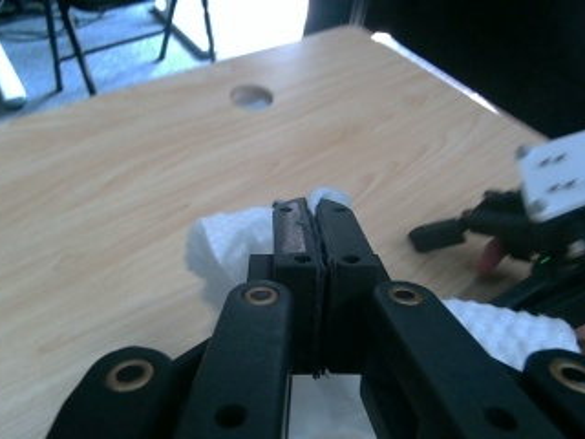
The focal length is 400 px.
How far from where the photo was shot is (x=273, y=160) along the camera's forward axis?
0.39 metres

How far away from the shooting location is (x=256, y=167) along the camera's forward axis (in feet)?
1.23

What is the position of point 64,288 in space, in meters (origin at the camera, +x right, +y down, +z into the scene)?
(-0.161, 0.048, 0.271)

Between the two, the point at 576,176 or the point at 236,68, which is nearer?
the point at 576,176

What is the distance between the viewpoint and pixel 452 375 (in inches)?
2.14

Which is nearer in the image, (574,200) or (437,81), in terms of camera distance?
(574,200)

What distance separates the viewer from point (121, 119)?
0.40 m

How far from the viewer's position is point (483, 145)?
1.452ft

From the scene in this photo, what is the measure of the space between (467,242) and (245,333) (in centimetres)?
32.6

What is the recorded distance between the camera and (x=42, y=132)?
369mm

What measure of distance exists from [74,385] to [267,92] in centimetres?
35.1

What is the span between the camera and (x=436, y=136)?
0.44m

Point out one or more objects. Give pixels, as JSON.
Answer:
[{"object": "towel", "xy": [227, 240]}]

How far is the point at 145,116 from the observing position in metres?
0.40

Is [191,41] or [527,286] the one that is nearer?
[527,286]

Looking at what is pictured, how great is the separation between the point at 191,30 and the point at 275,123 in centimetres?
148.3

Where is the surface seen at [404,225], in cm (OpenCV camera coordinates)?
(9.7, 0.6, 35.1)

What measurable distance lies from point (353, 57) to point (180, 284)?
0.40 m
